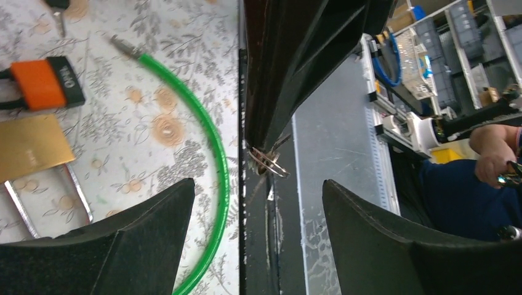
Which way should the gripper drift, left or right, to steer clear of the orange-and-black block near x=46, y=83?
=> Right
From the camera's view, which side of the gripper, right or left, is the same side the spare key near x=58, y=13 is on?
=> Left
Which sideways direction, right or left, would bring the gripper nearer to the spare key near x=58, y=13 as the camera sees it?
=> Left
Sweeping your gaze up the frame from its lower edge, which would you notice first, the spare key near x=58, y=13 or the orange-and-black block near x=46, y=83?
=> The orange-and-black block
